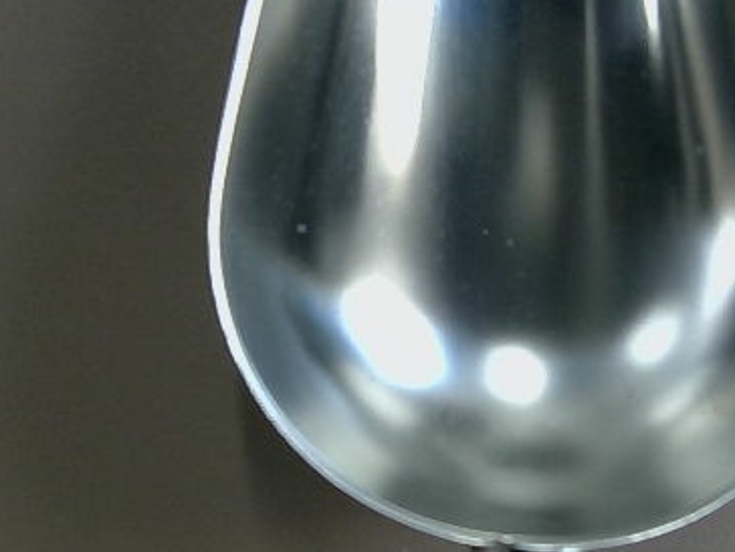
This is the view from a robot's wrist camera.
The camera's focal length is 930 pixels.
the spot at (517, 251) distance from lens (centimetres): 16.4
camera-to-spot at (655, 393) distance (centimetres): 15.1
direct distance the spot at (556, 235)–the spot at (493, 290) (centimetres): 1.5
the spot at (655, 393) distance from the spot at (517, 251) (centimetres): 3.4
